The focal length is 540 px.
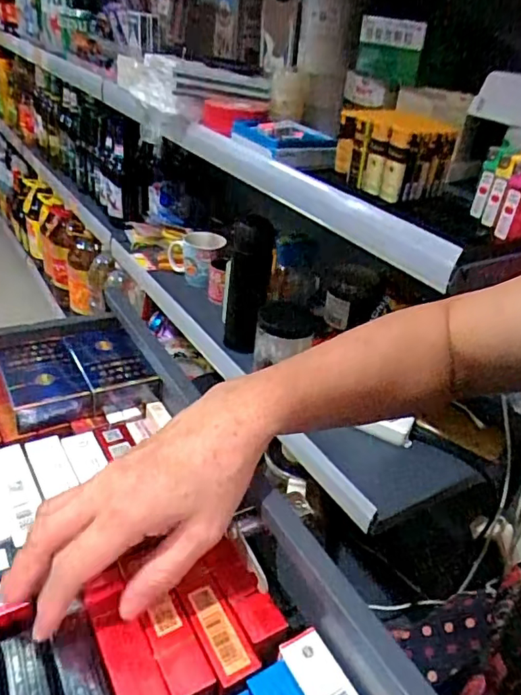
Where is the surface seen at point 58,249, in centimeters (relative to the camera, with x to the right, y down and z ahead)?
(-62.9, -30.6, 167.0)

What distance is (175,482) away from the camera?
0.865ft

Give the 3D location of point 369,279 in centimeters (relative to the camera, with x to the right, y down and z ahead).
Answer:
(18.0, -11.2, 88.8)

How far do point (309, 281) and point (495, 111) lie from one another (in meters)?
0.410

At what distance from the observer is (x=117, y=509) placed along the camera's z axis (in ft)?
0.833

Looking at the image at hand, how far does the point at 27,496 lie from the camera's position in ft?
1.134

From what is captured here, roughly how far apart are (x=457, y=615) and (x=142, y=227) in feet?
3.361

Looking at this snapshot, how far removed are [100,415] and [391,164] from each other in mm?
364

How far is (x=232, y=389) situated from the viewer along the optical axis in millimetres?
304

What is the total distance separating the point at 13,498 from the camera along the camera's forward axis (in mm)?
344

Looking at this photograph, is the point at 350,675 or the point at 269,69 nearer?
the point at 350,675

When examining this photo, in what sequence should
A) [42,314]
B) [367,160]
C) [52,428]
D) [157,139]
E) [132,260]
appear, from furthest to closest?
1. [42,314]
2. [132,260]
3. [157,139]
4. [367,160]
5. [52,428]

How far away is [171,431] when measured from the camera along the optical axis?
0.288 m

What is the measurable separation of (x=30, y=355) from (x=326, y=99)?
1.987ft

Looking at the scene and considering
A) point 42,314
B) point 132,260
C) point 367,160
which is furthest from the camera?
point 42,314

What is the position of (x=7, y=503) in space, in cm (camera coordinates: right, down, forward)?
(-16.1, 9.9, 34.1)

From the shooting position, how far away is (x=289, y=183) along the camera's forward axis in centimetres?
62.2

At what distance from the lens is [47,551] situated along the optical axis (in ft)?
0.868

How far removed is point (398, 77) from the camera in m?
0.725

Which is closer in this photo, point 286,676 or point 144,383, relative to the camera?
point 286,676

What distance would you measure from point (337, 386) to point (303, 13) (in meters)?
0.660

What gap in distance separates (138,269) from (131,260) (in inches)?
1.89

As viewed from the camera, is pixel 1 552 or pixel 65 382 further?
pixel 65 382
